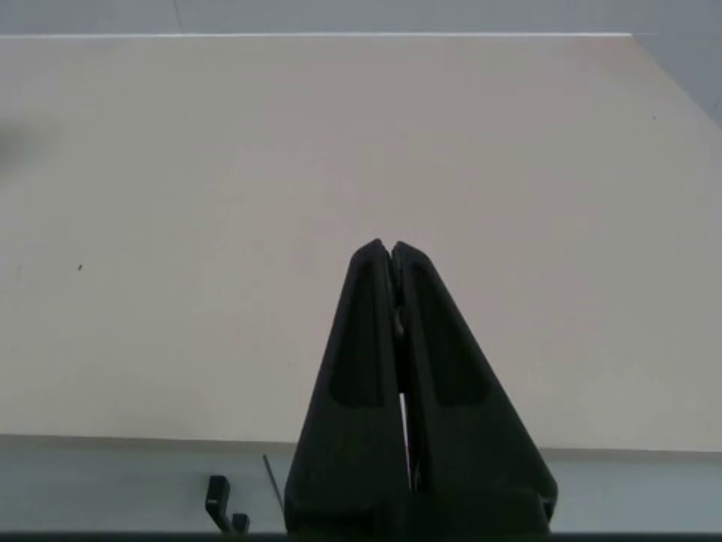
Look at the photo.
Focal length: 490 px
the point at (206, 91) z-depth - 53.3 centimeters
